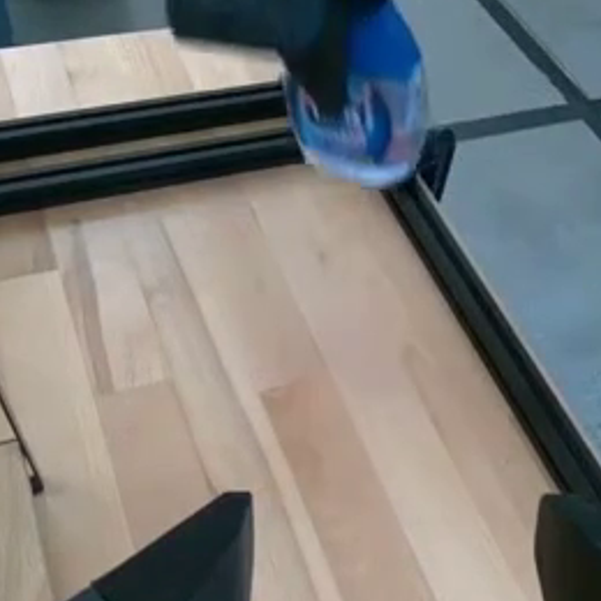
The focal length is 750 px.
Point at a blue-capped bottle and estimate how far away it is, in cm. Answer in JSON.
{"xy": [361, 139], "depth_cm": 37.8}
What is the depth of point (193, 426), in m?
0.441
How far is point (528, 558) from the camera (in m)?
0.415
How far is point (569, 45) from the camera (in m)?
2.237
